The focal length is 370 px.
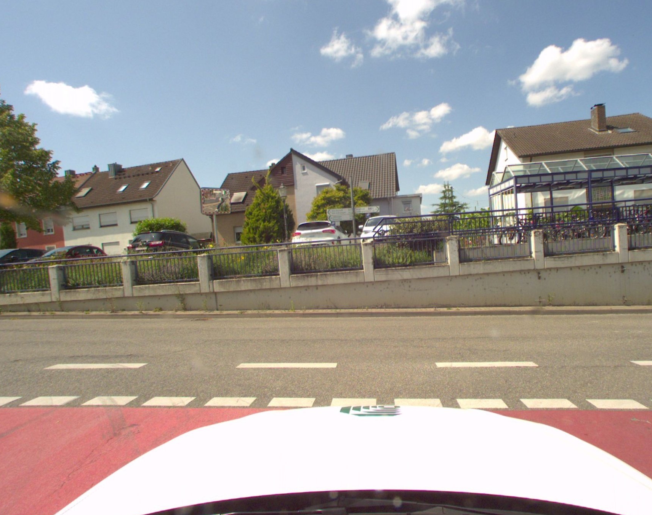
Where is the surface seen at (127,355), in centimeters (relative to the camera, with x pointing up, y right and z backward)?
(-170, -342, -688)

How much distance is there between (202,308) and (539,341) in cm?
955

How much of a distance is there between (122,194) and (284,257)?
34.6 m

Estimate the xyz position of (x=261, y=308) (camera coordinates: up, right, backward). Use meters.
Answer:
(-1.57, -1.93, -11.72)

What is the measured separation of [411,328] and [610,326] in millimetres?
4736

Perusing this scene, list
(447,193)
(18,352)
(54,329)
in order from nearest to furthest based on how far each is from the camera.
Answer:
(18,352), (54,329), (447,193)

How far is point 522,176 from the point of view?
1298 centimetres

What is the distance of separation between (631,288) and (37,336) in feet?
52.3

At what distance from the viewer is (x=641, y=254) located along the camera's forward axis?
1010 centimetres

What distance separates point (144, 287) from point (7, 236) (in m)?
38.9

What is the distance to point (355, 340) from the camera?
7.30 meters

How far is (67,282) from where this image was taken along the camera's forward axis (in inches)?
517

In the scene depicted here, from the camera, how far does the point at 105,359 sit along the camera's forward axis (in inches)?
262

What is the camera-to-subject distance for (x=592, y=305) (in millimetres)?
10372

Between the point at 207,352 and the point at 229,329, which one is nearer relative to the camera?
the point at 207,352

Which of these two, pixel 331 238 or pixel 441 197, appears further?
pixel 441 197

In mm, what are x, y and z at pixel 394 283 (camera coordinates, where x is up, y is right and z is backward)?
(-789, 2145, -11112)

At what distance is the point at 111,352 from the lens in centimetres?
701

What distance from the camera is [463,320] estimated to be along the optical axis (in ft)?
30.8

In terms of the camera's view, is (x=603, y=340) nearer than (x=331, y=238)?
Yes

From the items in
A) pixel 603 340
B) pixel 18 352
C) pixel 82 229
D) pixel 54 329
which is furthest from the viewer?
pixel 82 229

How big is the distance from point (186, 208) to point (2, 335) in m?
33.8

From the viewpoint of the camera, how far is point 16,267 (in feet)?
45.5
